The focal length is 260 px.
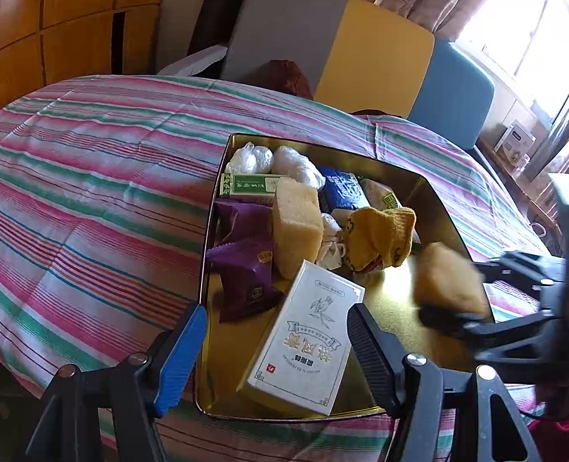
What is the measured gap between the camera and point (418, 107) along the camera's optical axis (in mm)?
853

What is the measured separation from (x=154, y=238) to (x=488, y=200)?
0.68 meters

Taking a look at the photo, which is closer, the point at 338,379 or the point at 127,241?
the point at 338,379

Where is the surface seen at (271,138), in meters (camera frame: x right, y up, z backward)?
(-0.015, 0.107, -0.288)

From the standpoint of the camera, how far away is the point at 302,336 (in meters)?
0.14

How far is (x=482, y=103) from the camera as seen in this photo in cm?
78.8

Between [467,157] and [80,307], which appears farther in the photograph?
[467,157]

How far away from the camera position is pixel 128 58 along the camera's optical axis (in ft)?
2.61

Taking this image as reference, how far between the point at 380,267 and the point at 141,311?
211 mm

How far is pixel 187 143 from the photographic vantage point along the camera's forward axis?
32.5 cm

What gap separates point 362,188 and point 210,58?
73.4 centimetres

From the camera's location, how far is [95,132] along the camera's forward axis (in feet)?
0.98

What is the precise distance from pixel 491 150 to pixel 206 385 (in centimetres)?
150.2

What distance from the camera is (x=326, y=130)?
1.462 feet

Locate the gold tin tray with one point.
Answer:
(215,212)

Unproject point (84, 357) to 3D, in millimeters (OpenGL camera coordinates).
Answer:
(-149, -94, -134)

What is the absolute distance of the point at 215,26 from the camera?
2.566ft

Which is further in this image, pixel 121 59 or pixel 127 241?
pixel 121 59
